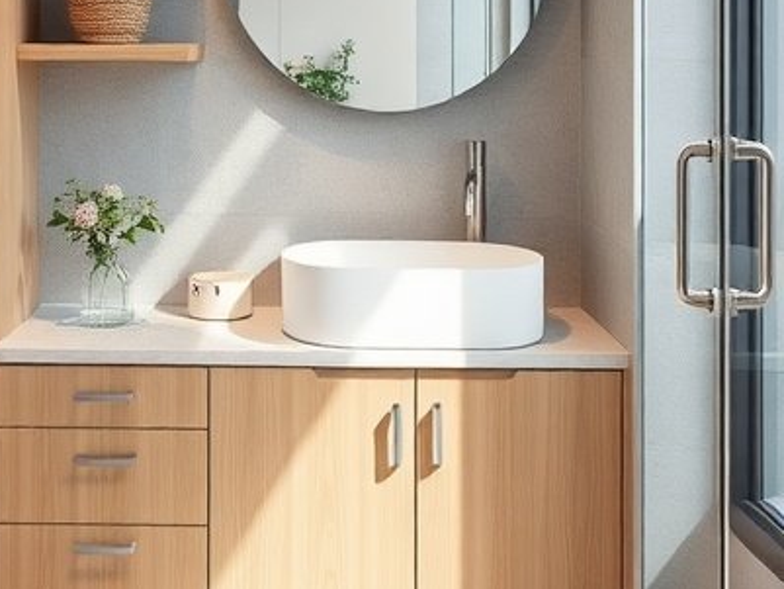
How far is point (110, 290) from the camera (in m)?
3.48
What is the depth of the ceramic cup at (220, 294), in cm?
334.0
